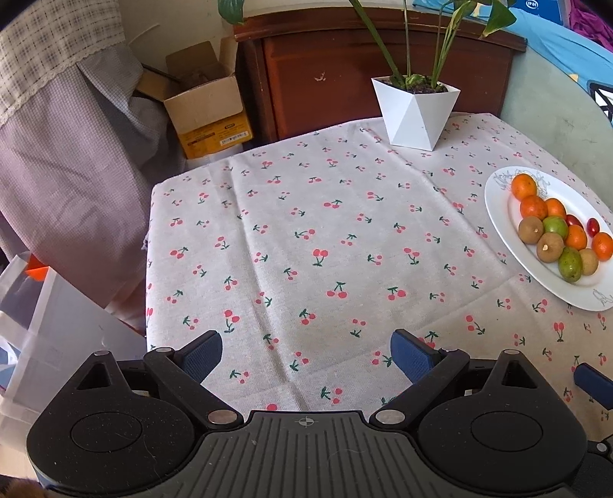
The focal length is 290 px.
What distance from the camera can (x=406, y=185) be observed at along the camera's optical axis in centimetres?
28.1

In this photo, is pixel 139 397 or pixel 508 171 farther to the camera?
pixel 508 171

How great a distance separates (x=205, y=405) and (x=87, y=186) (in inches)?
16.90

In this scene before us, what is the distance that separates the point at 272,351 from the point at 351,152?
0.855ft

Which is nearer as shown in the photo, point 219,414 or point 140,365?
point 219,414

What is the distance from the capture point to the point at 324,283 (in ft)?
0.719

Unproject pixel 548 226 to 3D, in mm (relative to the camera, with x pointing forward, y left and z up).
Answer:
(203, -232, 37)

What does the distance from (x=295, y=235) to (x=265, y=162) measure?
0.433 ft

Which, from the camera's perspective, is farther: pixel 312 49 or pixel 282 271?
pixel 312 49

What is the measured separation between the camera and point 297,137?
0.360m

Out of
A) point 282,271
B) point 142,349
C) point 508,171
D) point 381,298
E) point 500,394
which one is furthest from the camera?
point 142,349

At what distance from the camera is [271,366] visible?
0.592ft

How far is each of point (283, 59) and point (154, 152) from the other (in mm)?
265

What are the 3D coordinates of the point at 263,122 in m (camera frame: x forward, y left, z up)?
(0.373, 0.063, 0.205)

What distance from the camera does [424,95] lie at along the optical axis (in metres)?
0.260

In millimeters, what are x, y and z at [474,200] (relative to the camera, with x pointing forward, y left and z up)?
(265, -178, 69)

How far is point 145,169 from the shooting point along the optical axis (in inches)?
15.92

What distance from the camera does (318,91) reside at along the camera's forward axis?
0.323m

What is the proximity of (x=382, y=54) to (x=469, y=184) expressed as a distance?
20.6 centimetres

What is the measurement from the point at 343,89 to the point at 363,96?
35mm

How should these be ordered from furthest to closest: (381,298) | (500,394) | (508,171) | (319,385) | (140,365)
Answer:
(508,171), (381,298), (319,385), (140,365), (500,394)

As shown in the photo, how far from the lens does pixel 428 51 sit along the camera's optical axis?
0.980 feet

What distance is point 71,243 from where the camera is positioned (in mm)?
350
